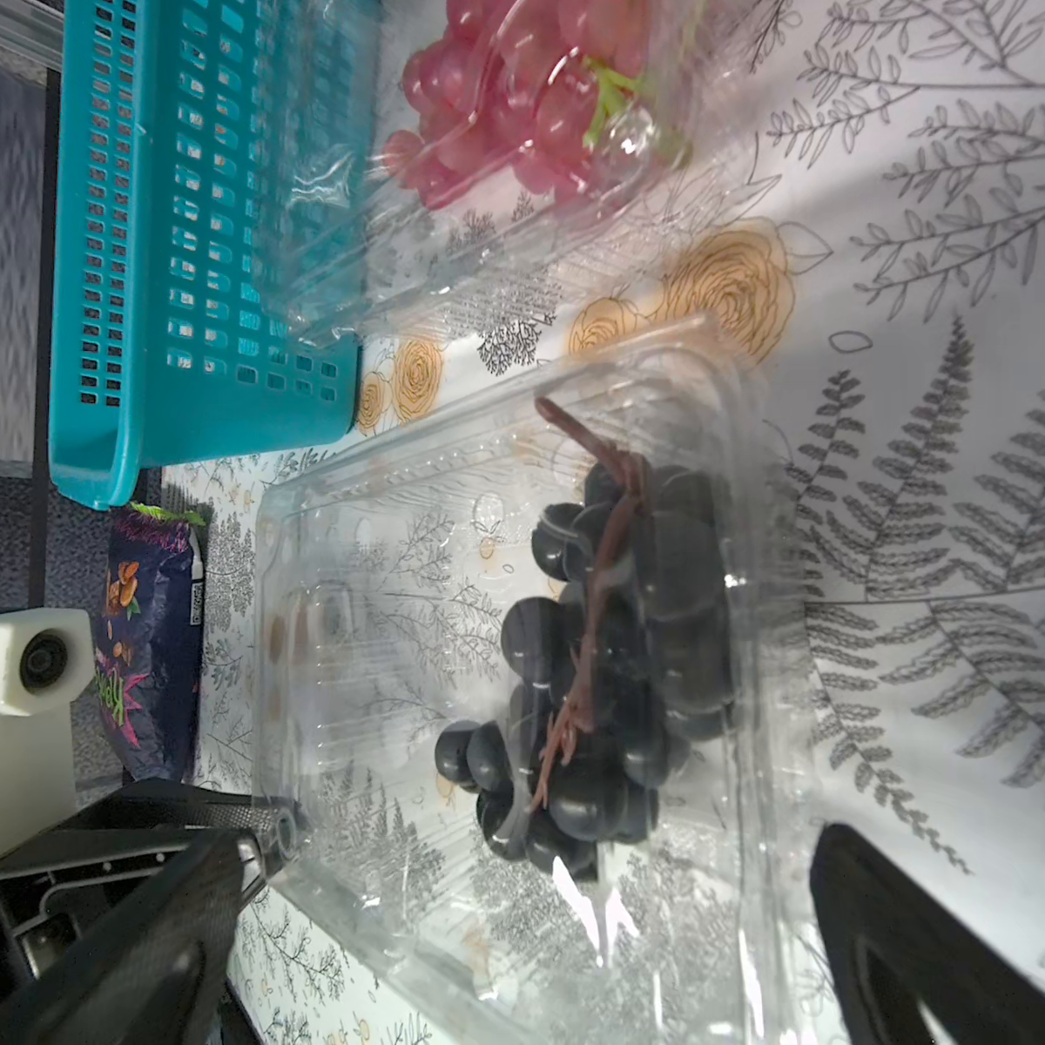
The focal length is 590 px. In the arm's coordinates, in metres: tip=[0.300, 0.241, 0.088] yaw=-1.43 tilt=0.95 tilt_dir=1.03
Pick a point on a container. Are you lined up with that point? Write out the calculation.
Container: at (630, 945)
Going straight down, the gripper lands at: (750, 760)
Offset right in the picture ≈ -0.039 m
Offset up in the picture ≈ -0.059 m
Picture right, in the arm's axes = (cos(yaw), sin(yaw)) = (cos(-1.43), sin(-1.43)) = (0.140, -0.990)
Picture up, in the arm's axes = (-sin(yaw), cos(yaw)) = (0.990, 0.140)
Move = offset right × picture right + offset up × picture up = -0.039 × (0.140, -0.990) + (-0.059) × (0.990, 0.140) = (-0.064, 0.030) m
Target = tip + move = (0.300, 0.241) + (-0.064, 0.030) = (0.236, 0.271) m
Distance to move = √((-0.064)² + 0.030²) = 0.071 m
Lined up (within 0.02 m)? 0.071 ≥ 0.02, so no
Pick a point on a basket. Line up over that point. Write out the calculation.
Basket: at (206, 89)
Going straight down, the gripper lands at: (750, 760)
Offset right in the picture ≈ -0.164 m
Offset up in the picture ≈ 0.213 m
Picture right, in the arm's axes = (cos(yaw), sin(yaw)) = (cos(-1.43), sin(-1.43)) = (0.140, -0.990)
Picture up, in the arm's axes = (-sin(yaw), cos(yaw)) = (0.990, 0.140)
Move = offset right × picture right + offset up × picture up = -0.164 × (0.140, -0.990) + 0.213 × (0.990, 0.140) = (0.188, 0.192) m
Target = tip + move = (0.300, 0.241) + (0.188, 0.192) = (0.488, 0.433) m
Distance to move = √(0.188² + 0.192²) = 0.269 m
Lined up before the move (within 0.02 m)? 0.269 ≥ 0.02, so no
